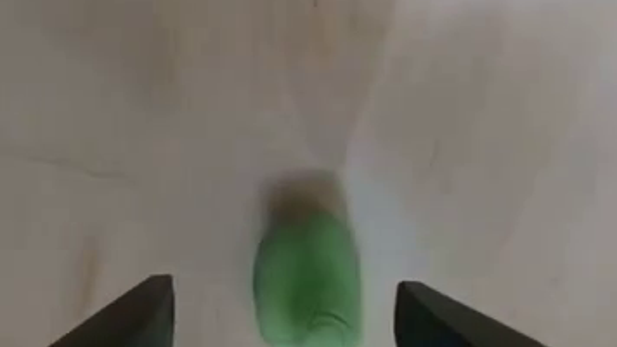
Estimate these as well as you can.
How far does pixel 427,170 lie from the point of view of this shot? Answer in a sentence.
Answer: The range from the camera to pixel 427,170 is 5.6 in.
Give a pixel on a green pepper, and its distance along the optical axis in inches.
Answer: 307,287, 5.2 in
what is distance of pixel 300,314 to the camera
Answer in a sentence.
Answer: From where the picture was taken, pixel 300,314 is about 5.2 in away.
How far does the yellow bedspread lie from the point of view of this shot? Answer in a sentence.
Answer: I don't see the yellow bedspread anywhere in the frame.
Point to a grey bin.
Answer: The camera can't see the grey bin from here.
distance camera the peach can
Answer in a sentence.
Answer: I can't tell, because I don't see any peach can.
